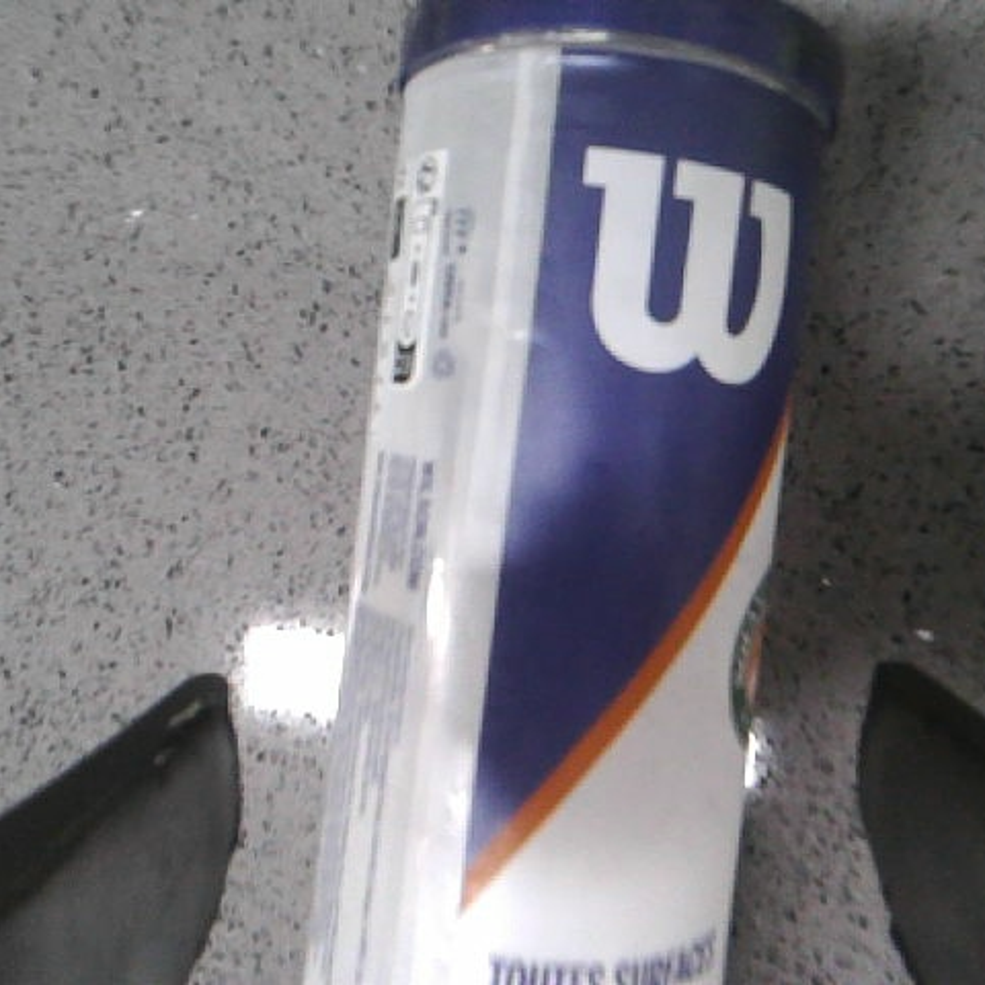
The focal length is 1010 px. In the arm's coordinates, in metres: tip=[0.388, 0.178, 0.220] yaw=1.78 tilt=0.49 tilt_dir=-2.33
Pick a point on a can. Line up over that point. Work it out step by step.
Can: at (594, 298)
Where the gripper would land: (642, 690)
Error right in the picture ≈ -0.004 m
Error up in the picture ≈ 0.058 m
Picture right, in the arm's axes = (cos(yaw), sin(yaw)) = (cos(1.78), sin(1.78)) = (-0.208, 0.978)
Picture up, in the arm's axes = (-sin(yaw), cos(yaw)) = (-0.978, -0.208)
Move = error right × picture right + error up × picture up = -0.004 × (-0.208, 0.978) + 0.058 × (-0.978, -0.208) = (-0.056, -0.016) m
Target = tip + move = (0.388, 0.178) + (-0.056, -0.016) = (0.332, 0.162) m
Distance to move = √((-0.056)² + (-0.016)²) = 0.058 m
Lined up before the move (within 0.02 m)? 0.058 ≥ 0.02, so no
